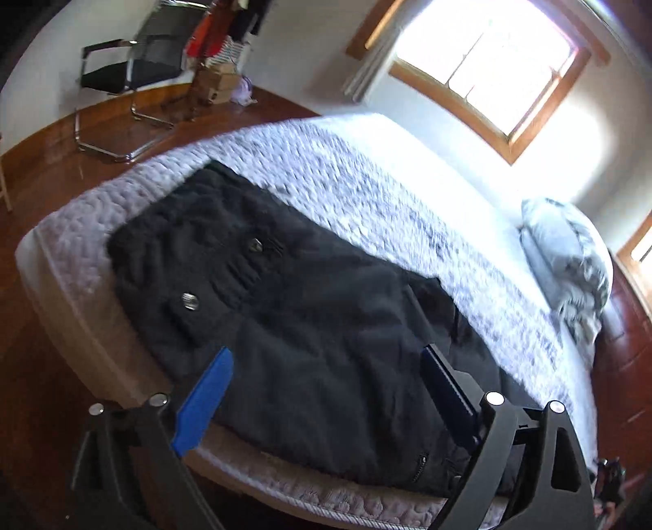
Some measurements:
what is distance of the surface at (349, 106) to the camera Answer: 181.4 cm.
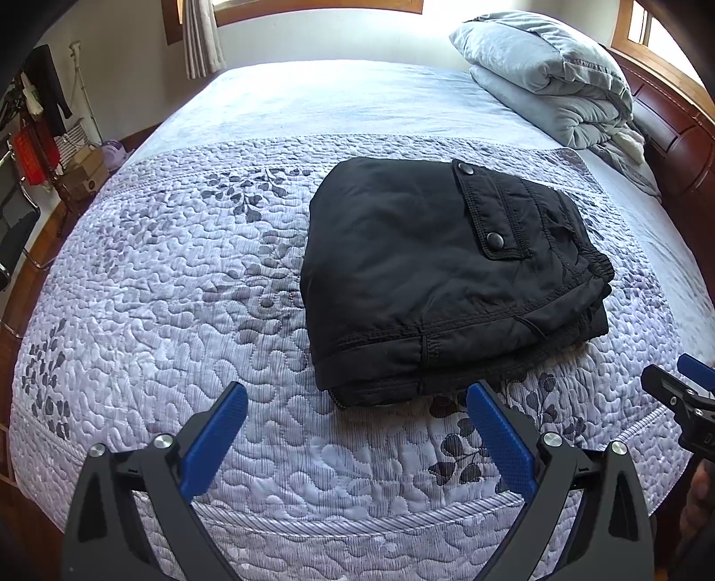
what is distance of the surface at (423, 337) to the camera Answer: 17.1 cm.
